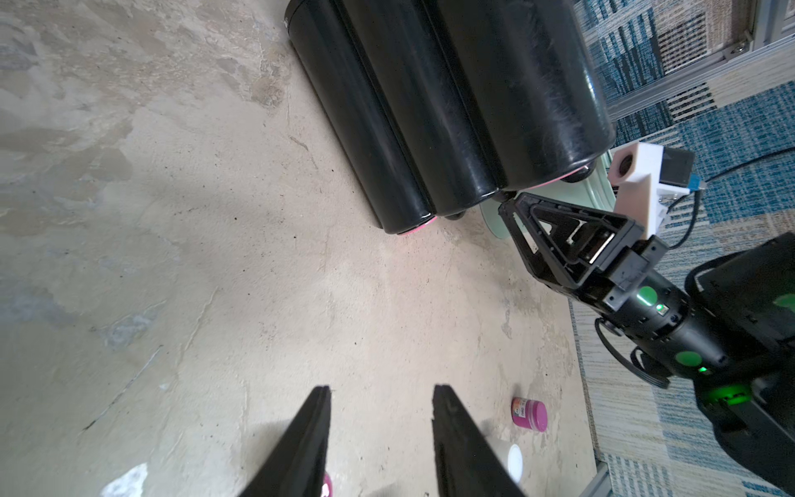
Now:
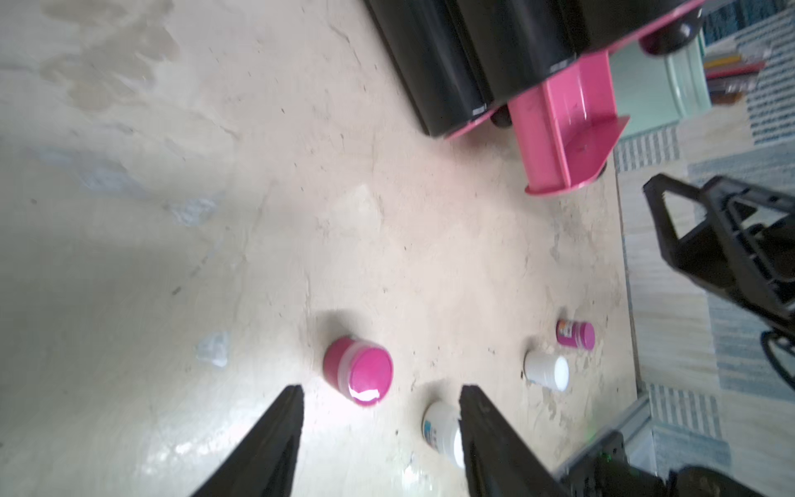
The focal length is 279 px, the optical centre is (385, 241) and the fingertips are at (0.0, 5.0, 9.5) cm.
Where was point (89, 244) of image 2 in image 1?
out of view
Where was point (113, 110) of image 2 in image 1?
[48, 234]
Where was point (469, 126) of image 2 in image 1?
[419, 227]
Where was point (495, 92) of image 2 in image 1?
[437, 207]
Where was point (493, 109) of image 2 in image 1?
[437, 216]
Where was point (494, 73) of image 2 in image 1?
[436, 194]
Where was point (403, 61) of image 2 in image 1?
[359, 167]
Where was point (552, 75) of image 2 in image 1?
[483, 203]
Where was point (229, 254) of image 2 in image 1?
[159, 375]
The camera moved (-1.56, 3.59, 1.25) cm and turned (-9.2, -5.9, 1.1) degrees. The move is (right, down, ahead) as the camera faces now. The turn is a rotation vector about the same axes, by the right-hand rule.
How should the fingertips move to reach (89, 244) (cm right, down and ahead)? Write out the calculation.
Same point in image 1: out of view, so can't triangulate
Depth by eye ≈ 12.2 cm
Right of the camera = (x - centre x) · depth / focal length = (89 - 385) · 12.2 / 279 = -12.9 cm
Down from the camera = (y - centre y) · depth / focal length = (244 - 241) · 12.2 / 279 = 0.1 cm
From the fingertips = (right, down, depth) - fingertips = (-12.9, 0.1, 12.2) - (0.0, 5.0, 9.5) = (-12.9, -4.9, 2.7) cm
Between the fingers? no
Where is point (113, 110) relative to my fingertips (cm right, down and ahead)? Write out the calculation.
Same point in image 1: (48, 234)
Lens distortion: small
Corrected for the turn = (48, 234) rotated by (9.2, 5.9, -1.1) degrees = (107, 197)
Shift in y = 197 - 110 = 87 px
Pixels from centre = 197 - 241 = -44 px
Depth = (focal length · move down - pixels from centre · move ahead) / shift = (279 · 3.59 - (-44) · 1.25) / 87 = (1001.61 - (-55)) / 87 = 1056.61 / 87 = 12.1 cm
Right of the camera ≈ -11.9 cm
Down from the camera ≈ -5.4 cm
From the fingertips = (right, down, depth) - fingertips = (-11.9, -5.4, 12.1) - (0.0, 5.0, 9.5) = (-11.9, -10.4, 2.6) cm
Between the fingers? no
